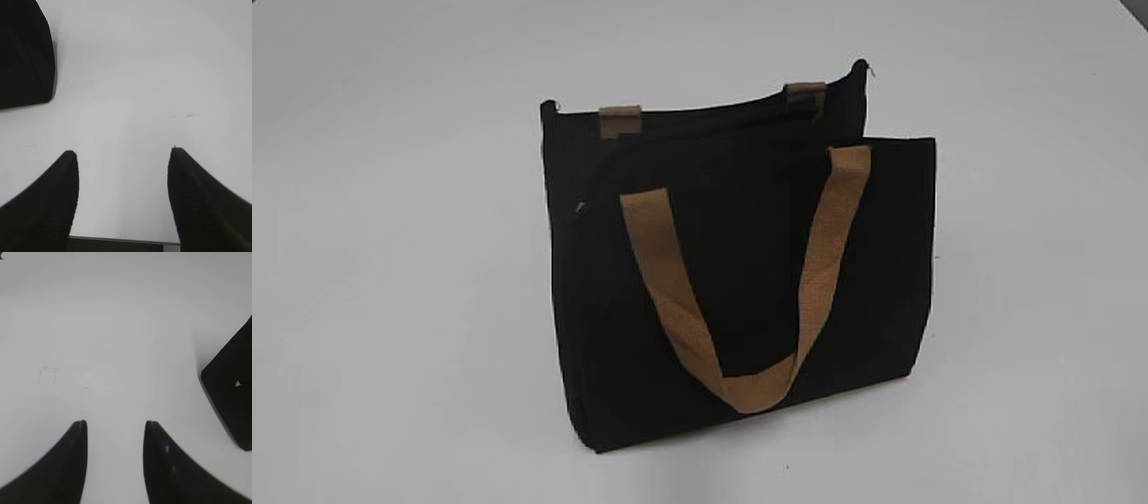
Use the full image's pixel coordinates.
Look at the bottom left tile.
The bag at (247, 394) lies to the gripper's right.
For the fingertips to be even with the bag at (247, 394), the arm must advance 0.174 metres.
